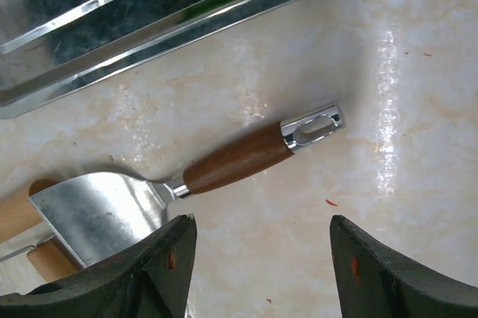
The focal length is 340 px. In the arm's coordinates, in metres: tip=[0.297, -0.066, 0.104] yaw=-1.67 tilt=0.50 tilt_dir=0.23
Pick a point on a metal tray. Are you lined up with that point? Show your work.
Metal tray: pixel (35, 39)
Spot straight below the gripper: (282, 163)
Offset right in the picture: about -0.171 m
Offset up in the picture: about 0.071 m
Picture right, in the arm's axes = (cos(yaw), sin(yaw)) = (cos(-1.67), sin(-1.67)) = (-0.099, -0.995)
Picture up, in the arm's axes = (-sin(yaw), cos(yaw)) = (0.995, -0.099)
Move = offset right * picture right + offset up * picture up = -0.171 * (-0.099, -0.995) + 0.071 * (0.995, -0.099) = (0.088, 0.163) m
Target = tip + move = (0.297, -0.066) + (0.088, 0.163) = (0.385, 0.097) m
Length of the move = sqrt(0.088^2 + 0.163^2) = 0.185 m
Lined up (within 0.02 m)? 0.185 >= 0.02, so no
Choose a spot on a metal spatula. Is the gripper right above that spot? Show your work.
Metal spatula: pixel (103, 210)
Spot straight below the gripper: (282, 163)
Offset right in the picture: about -0.137 m
Offset up in the picture: about -0.050 m
Picture right, in the arm's axes = (cos(yaw), sin(yaw)) = (cos(-1.67), sin(-1.67)) = (-0.099, -0.995)
Picture up, in the arm's axes = (-sin(yaw), cos(yaw)) = (0.995, -0.099)
Move = offset right * picture right + offset up * picture up = -0.137 * (-0.099, -0.995) + (-0.050) * (0.995, -0.099) = (-0.036, 0.141) m
Target = tip + move = (0.297, -0.066) + (-0.036, 0.141) = (0.261, 0.075) m
Length of the move = sqrt((-0.036)^2 + 0.141^2) = 0.146 m
Lined up (within 0.02 m)? 0.146 >= 0.02, so no
